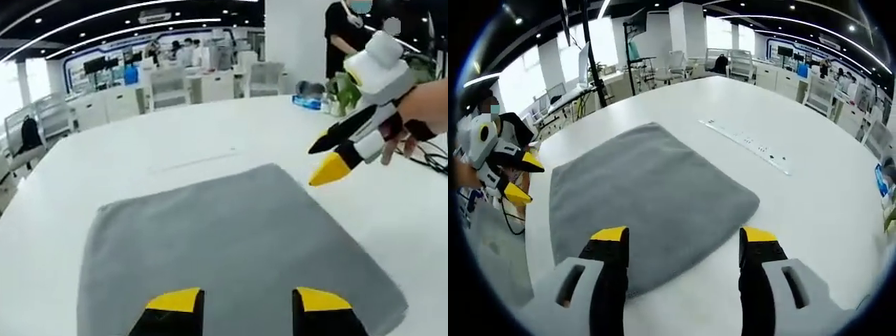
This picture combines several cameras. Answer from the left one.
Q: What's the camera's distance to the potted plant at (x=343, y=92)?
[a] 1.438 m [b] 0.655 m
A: [b] 0.655 m
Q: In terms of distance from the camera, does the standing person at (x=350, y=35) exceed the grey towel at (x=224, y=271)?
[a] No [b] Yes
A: [b] Yes
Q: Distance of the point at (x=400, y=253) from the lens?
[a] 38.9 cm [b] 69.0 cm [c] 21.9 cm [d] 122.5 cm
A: [c] 21.9 cm
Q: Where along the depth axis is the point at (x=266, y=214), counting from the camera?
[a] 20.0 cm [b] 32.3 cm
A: [b] 32.3 cm
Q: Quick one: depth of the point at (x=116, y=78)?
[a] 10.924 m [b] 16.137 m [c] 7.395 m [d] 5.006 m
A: [d] 5.006 m
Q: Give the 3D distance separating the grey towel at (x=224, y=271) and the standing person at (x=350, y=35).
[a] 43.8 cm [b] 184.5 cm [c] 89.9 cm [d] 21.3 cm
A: [b] 184.5 cm
